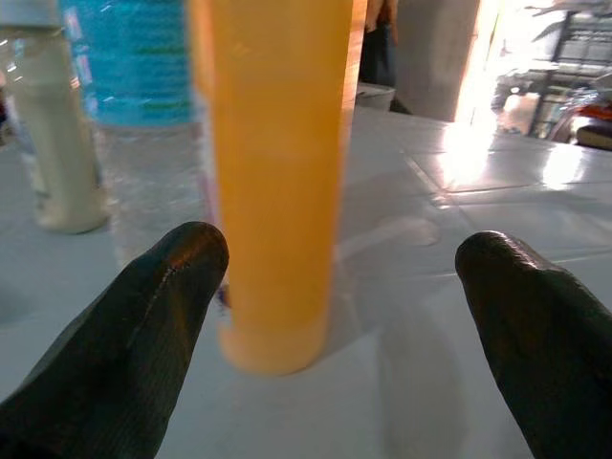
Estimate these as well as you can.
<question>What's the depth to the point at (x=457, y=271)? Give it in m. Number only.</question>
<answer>0.10</answer>
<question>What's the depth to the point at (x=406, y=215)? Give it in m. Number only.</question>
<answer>0.31</answer>
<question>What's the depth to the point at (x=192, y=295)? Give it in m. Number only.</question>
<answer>0.08</answer>
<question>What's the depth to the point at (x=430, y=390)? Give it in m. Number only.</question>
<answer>0.16</answer>
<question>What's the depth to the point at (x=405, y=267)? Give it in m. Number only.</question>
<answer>0.24</answer>
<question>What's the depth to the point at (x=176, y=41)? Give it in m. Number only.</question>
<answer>0.14</answer>
